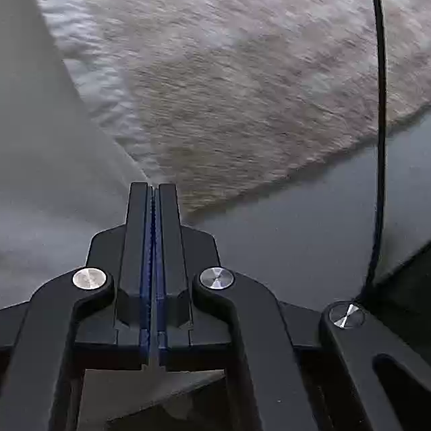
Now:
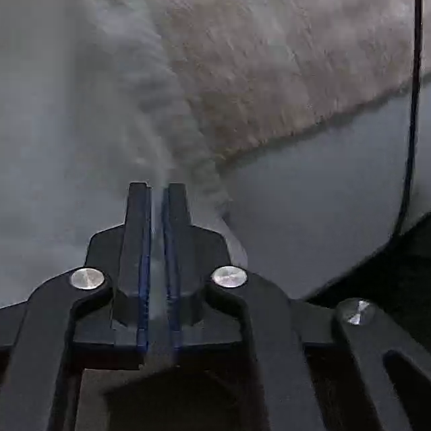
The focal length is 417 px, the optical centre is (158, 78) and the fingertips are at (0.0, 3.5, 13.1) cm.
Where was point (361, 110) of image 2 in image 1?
[334, 159]
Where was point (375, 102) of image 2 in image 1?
[349, 151]
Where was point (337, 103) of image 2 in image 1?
[309, 154]
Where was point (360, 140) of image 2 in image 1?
[333, 189]
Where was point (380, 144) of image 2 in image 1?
[355, 192]
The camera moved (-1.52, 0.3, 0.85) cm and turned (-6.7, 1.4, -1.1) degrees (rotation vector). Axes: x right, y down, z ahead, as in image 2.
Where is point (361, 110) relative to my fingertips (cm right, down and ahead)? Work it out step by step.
In image 1: (334, 159)
Lens distortion: too large to triangulate
Depth by eye ≈ 16.2 cm
Right of the camera ≈ 8.6 cm
Down from the camera ≈ 1.4 cm
From the fingertips = (right, down, depth) - fingertips = (8.6, 1.4, 16.2) - (0.0, 3.5, 13.1) = (8.6, -2.1, 3.1) cm
Is that point where the fingertips would close? no
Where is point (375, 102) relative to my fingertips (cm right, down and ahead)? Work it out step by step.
In image 1: (349, 151)
Lens distortion: too large to triangulate
Depth by eye ≈ 16.4 cm
Right of the camera ≈ 9.5 cm
Down from the camera ≈ 1.1 cm
From the fingertips = (right, down, depth) - fingertips = (9.5, 1.1, 16.4) - (0.0, 3.5, 13.1) = (9.5, -2.4, 3.3) cm
Is that point where the fingertips would close? no
